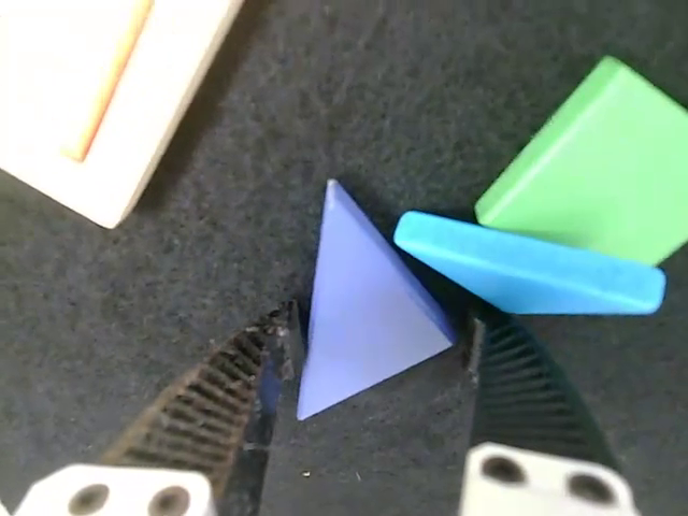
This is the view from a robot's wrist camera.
Q: Determine whether the spot at pixel [555, 475] or the spot at pixel [152, 364] is closer to the camera.
A: The spot at pixel [555, 475]
Q: Determine whether the spot at pixel [479, 501] or the blue-violet triangle near [359, 300] is closer to the camera.
A: The spot at pixel [479, 501]
Q: Guess how far the spot at pixel [127, 232] is from the lens. Roughly is fine.
A: Around 12 centimetres
Q: The spot at pixel [296, 148] is how far from the camera? Roughly is fine.
A: Around 10 centimetres
Q: From where this photo was taken, how far away is the spot at pixel [109, 210]? Roughly is fine.
A: Around 10 centimetres
